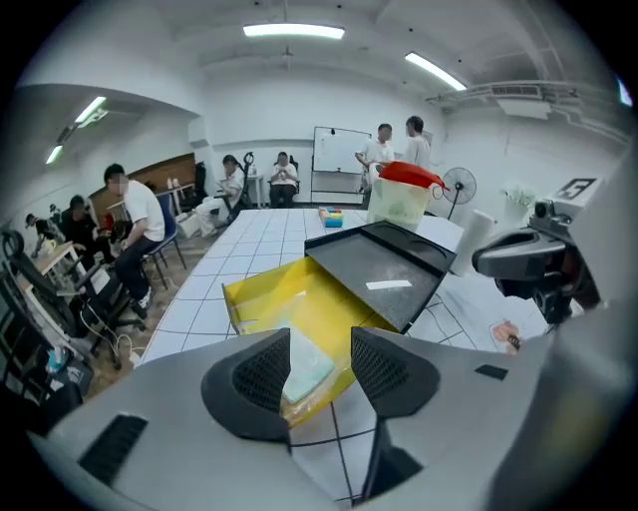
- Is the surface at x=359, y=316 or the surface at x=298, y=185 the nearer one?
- The surface at x=359, y=316.
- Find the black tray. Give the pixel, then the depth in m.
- x=384, y=260, 0.254 m
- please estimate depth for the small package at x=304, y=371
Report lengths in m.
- 0.147 m.
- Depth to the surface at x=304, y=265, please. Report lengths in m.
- 0.282 m.
